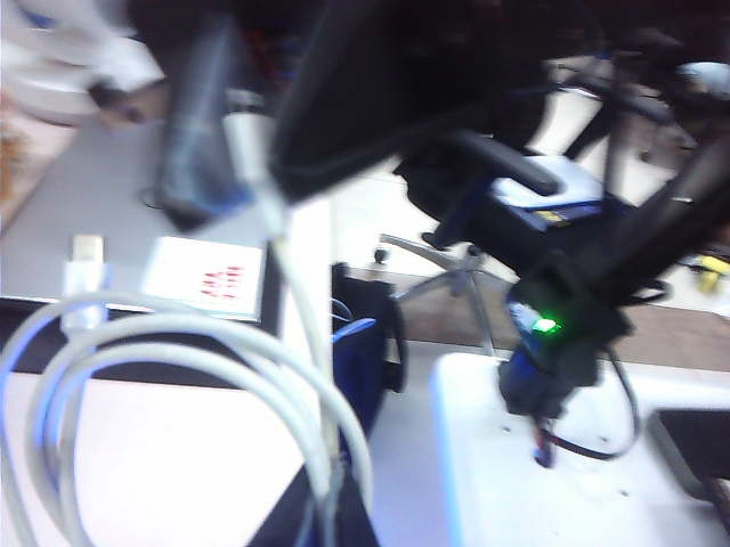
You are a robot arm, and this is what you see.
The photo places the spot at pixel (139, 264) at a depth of forty-eight centimetres.
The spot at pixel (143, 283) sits forty-six centimetres from the camera.
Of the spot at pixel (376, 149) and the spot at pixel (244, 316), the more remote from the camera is the spot at pixel (244, 316).
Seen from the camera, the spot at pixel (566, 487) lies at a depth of forty-three centimetres.
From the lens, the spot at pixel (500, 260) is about one hundred twenty centimetres away.
